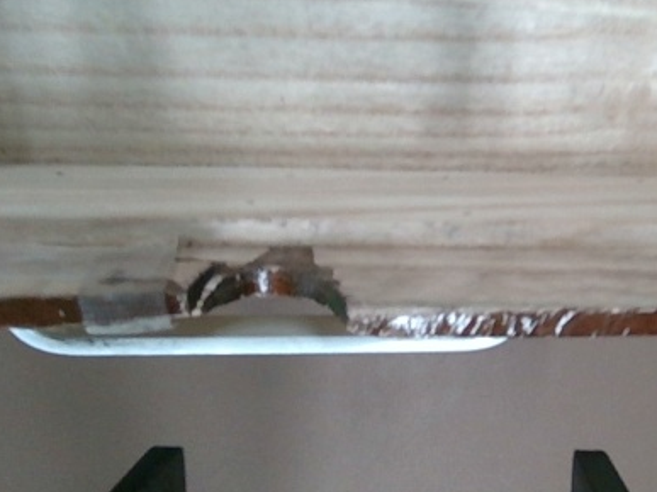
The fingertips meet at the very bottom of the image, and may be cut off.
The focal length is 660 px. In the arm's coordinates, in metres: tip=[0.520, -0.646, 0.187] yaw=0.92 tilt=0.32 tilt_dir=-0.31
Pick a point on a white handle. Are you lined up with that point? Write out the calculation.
White handle: at (253, 340)
Spot straight below the gripper: (364, 316)
Gap right in the image: about -0.035 m
Gap up in the image: about 0.015 m, after correcting for the viewing angle (in raw pixels, the point is below the landing spot)
Image right, in the arm's axes = (cos(yaw), sin(yaw)) = (cos(0.92), sin(0.92)) = (0.606, 0.796)
Image up, in the arm's axes = (-sin(yaw), cos(yaw)) = (-0.796, 0.606)
Move = gap right * image right + gap up * image up = -0.035 * (0.606, 0.796) + 0.015 * (-0.796, 0.606) = (-0.033, -0.019) m
Goal = tip + move = (0.520, -0.646) + (-0.033, -0.019) = (0.487, -0.665) m
Length of the move = sqrt((-0.033)^2 + (-0.019)^2) = 0.038 m
Lined up (within 0.02 m)? 0.038 >= 0.02, so no
